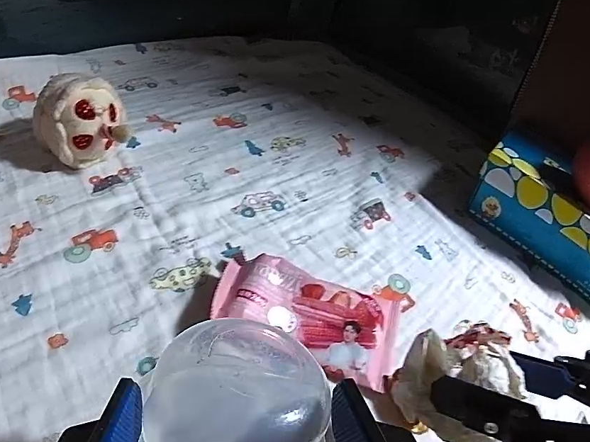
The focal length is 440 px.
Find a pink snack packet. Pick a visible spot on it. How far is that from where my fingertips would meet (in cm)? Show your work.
Where the fingertips would meet: pixel (232, 392), depth ≈ 13.1 cm
Pink snack packet: pixel (347, 329), depth ≈ 29.3 cm
Forward = object depth - fingertip depth = 29.3 - 13.1 = 16.2 cm
Right of the fingertips ≈ 7.8 cm
Down from the fingertips ≈ 0.0 cm
Total distance = √(forward² + right² + down²) = √(16.2² + 7.8² + 0.0²) = 18.0 cm
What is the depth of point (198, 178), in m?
0.40
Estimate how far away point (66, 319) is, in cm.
27.8
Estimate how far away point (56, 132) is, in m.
0.35
